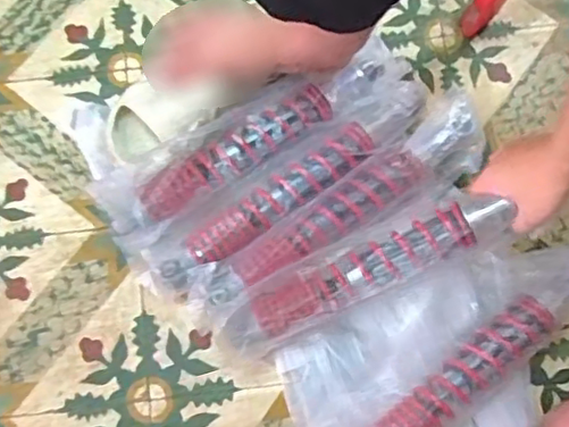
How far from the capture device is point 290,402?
2.403 feet

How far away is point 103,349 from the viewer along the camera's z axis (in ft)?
2.440

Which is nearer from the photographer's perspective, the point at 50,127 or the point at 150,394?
the point at 150,394

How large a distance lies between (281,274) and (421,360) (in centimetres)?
18.7

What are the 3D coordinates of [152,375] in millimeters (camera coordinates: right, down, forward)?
(-144, 177, 737)

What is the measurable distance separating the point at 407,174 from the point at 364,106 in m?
0.105

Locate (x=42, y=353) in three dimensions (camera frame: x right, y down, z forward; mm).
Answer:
(-267, 155, 740)

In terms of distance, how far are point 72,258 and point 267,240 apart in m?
0.230

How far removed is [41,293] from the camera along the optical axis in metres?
0.759

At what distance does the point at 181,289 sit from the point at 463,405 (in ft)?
1.062

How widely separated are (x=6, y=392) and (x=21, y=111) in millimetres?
331

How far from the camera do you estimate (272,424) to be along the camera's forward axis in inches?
28.67

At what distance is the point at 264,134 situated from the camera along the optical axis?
0.767 m

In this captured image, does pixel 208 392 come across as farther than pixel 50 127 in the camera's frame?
No

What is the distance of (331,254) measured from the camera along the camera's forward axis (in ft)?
2.254

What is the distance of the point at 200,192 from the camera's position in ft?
2.445

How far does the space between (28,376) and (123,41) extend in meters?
0.418

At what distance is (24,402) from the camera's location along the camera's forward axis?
2.381 feet

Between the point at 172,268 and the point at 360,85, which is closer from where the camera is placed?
the point at 172,268

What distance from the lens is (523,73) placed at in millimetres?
847

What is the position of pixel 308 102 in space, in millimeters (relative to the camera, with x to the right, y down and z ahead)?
(27, -127, 778)
